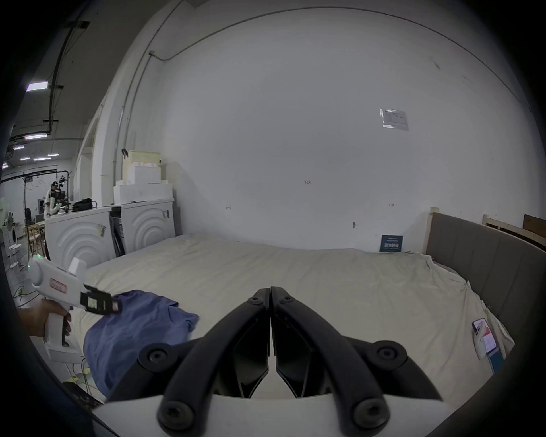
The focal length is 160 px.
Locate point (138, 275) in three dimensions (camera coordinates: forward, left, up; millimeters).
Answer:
(599, 680, -285)

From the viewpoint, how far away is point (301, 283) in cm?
65.3

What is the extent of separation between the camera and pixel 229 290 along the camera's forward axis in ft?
1.934

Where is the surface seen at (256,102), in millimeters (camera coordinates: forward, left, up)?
(1101, 139, 955)

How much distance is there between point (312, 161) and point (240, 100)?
2.768 ft

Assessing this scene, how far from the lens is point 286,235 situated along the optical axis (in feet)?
3.921

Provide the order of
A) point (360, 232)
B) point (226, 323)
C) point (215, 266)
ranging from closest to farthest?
point (226, 323)
point (215, 266)
point (360, 232)

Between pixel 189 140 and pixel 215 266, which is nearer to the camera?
pixel 215 266

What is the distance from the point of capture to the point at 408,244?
2.989 feet

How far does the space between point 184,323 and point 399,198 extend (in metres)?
1.343

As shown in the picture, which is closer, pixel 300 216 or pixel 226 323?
pixel 226 323

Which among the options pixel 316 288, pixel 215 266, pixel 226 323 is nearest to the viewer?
pixel 226 323

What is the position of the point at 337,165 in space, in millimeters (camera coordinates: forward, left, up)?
(1009, -441, 363)

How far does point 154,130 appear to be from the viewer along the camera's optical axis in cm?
153.9

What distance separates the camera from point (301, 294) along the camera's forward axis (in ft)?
1.876

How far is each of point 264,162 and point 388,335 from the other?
1.214 meters

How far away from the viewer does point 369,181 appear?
3.136 feet

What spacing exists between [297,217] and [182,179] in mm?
1217

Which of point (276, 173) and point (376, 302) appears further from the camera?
point (276, 173)

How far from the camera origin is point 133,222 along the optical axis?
3.145 ft

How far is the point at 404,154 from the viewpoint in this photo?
0.830 m

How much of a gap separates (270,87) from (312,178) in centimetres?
85.3

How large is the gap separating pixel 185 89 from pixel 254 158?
1.380 metres
